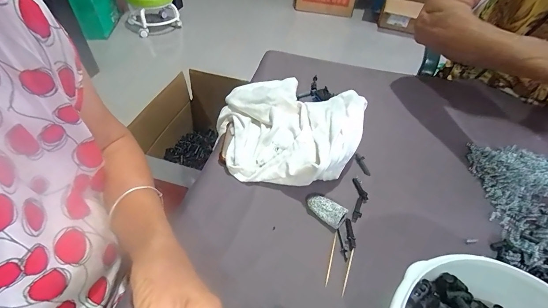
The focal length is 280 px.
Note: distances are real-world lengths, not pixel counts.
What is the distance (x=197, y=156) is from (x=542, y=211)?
0.755 meters

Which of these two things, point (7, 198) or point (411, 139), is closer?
point (7, 198)

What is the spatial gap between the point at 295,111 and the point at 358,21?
1816 millimetres

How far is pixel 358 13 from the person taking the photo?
1.994 meters

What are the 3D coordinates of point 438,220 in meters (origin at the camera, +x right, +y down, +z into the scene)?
(0.203, 0.082, 0.347)

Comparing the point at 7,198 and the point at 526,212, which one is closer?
the point at 7,198

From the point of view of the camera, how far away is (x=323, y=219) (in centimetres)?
32.9

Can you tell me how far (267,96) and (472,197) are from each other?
312 millimetres

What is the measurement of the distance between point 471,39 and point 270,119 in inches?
11.46

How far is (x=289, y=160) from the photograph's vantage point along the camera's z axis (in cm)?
34.6

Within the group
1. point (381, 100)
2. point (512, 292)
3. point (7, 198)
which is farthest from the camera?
point (381, 100)

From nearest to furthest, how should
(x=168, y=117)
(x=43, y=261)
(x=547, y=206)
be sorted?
(x=43, y=261)
(x=547, y=206)
(x=168, y=117)

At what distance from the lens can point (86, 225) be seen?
25.2cm

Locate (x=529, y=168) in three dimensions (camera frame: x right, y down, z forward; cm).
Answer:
(35.0, 2.0, 38.6)

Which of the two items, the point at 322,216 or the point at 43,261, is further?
the point at 322,216

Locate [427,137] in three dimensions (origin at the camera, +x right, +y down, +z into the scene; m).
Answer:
(0.237, -0.026, 0.437)

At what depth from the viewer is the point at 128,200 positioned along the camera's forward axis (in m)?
0.284

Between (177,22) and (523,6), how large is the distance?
1655 mm

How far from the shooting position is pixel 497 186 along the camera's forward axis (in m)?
0.366

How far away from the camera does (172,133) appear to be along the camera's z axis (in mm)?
897

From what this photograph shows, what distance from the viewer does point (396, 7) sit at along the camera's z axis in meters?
1.663

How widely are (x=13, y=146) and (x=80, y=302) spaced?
0.157 metres

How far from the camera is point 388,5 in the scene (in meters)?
1.707
